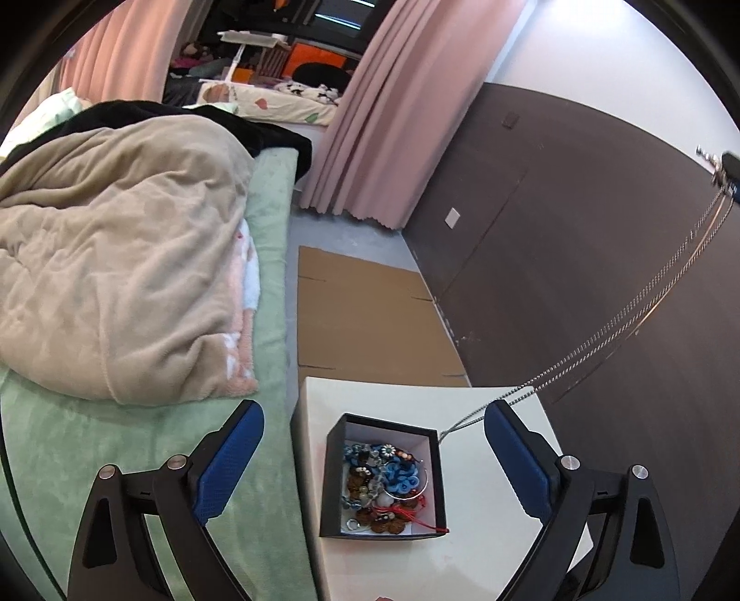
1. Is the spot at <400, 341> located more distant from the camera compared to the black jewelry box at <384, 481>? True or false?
true
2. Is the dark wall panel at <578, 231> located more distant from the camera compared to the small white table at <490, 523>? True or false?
true
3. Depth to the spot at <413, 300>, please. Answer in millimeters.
About 1346 millimeters.
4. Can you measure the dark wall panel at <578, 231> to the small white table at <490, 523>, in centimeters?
~87.9 centimeters
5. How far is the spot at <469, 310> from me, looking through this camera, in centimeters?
The camera is 118.0 centimeters from the spot at <469, 310>.
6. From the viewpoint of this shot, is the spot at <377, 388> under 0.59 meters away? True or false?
true
